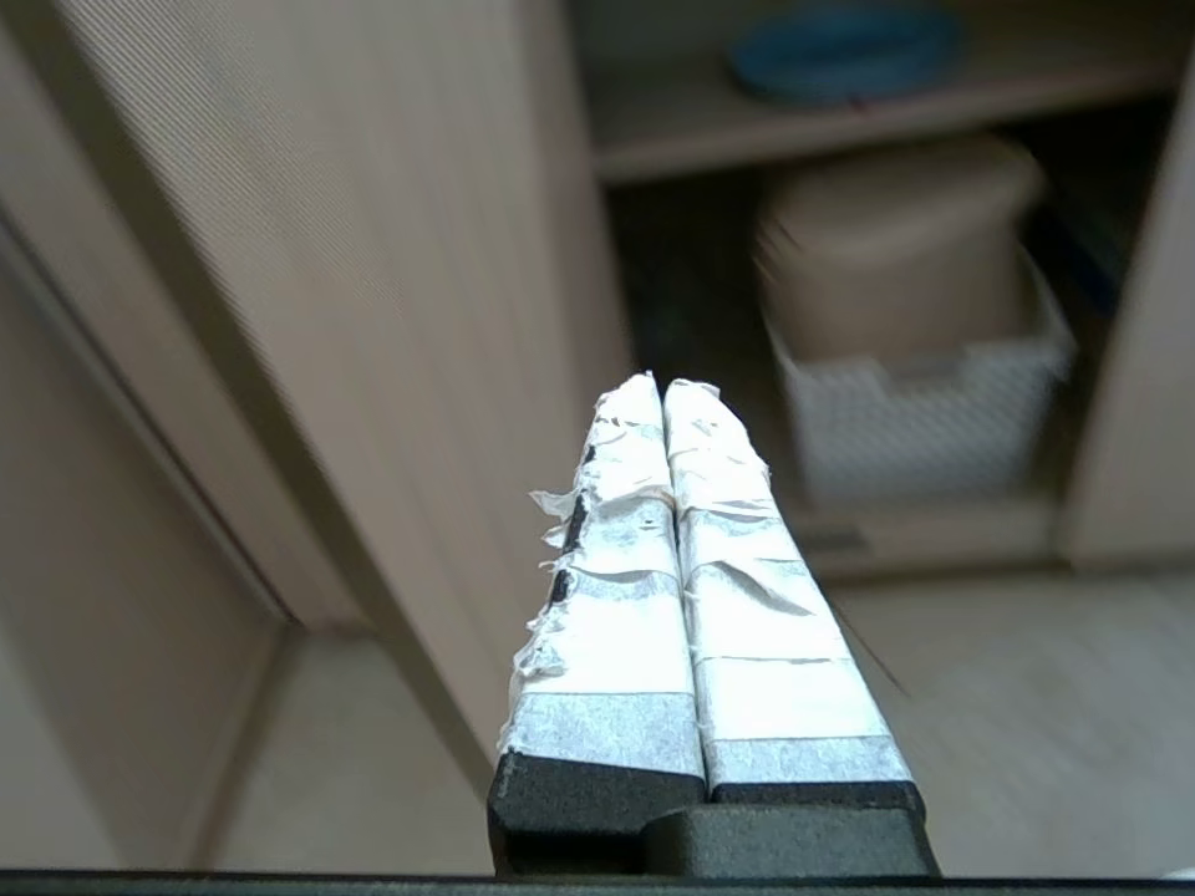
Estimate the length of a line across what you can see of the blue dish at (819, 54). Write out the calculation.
Actual size ≈ 19.4 cm
Edges: (730, 60), (958, 46)
Size in pixels = √((958 − 730)² + (60 − 46)²) = 228 px
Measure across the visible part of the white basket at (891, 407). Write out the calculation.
Actual size ≈ 26.7 cm
Edges: (794, 432), (1071, 364)
Size in pixels = √((1071 − 794)² + (432 − 364)²) = 285 px
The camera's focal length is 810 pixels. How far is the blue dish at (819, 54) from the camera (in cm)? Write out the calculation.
Distance from the camera = focal length × actual size ÷ size in pixels = 810 × 19.4 ÷ 228 = 68.9 cm
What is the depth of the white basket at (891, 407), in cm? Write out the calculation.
Distance from the camera = focal length × actual size ÷ size in pixels = 810 × 26.7 ÷ 285 = 75.9 cm
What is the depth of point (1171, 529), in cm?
78.3
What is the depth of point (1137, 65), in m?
0.619
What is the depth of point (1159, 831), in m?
0.669
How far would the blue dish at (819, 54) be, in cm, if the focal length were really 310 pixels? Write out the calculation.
Distance from the camera = focal length × actual size ÷ size in pixels = 310 × 19.4 ÷ 228 = 26.4 cm
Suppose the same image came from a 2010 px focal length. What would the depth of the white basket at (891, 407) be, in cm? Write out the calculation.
Distance from the camera = focal length × actual size ÷ size in pixels = 2010 × 26.7 ÷ 285 = 188.3 cm
